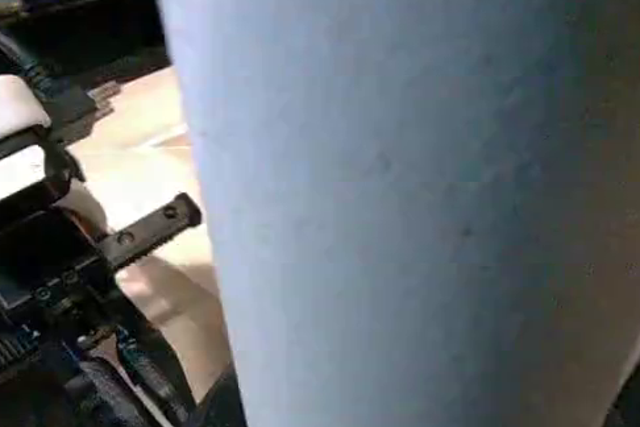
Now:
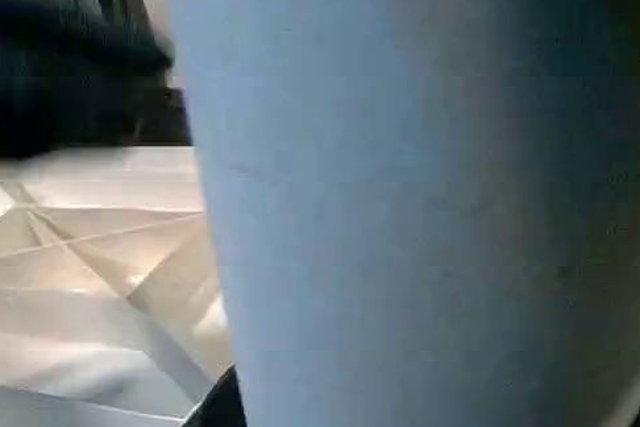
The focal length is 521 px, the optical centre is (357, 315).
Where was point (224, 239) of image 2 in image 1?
moved
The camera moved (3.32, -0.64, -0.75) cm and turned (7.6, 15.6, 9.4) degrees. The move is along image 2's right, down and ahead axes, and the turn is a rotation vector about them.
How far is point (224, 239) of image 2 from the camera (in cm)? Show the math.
Match in image 1: it moved, so can't triangulate
Depth ~ 5.3 cm
